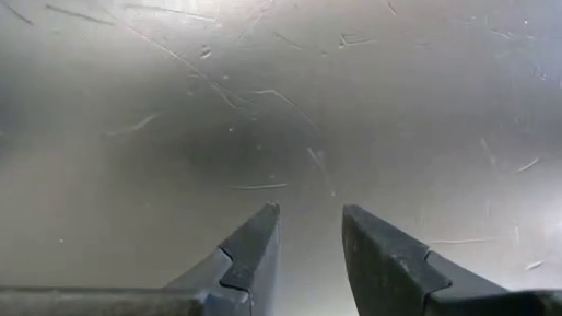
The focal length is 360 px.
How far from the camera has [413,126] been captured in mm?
189

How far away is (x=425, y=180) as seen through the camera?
19.9cm

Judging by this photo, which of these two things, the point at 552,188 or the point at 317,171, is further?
the point at 552,188

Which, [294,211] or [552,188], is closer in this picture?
[294,211]

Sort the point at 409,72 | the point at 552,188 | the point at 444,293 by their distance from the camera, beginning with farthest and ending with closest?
the point at 552,188
the point at 409,72
the point at 444,293

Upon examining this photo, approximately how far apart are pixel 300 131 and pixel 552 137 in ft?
0.512

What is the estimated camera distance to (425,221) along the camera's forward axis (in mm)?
205

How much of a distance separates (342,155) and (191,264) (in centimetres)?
9.6

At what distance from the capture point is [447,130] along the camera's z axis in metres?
0.194

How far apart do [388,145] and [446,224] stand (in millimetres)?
64

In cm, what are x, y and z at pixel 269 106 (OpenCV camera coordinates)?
(-0.6, -2.5, 17.1)

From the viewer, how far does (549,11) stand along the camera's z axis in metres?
0.190

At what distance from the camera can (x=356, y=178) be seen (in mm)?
189

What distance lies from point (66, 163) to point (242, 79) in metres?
0.088

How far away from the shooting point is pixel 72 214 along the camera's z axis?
16.3 centimetres

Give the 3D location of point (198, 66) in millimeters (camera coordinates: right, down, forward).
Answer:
(-38, -42, 160)

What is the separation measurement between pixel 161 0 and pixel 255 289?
0.134 meters

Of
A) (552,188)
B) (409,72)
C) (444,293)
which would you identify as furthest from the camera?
(552,188)

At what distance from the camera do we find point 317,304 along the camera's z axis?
203 millimetres

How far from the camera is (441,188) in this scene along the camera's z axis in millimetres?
202

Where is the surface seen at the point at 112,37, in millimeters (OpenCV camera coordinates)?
(-73, -52, 150)

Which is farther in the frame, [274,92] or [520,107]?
[520,107]

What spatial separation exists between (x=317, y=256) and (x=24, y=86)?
0.161 metres
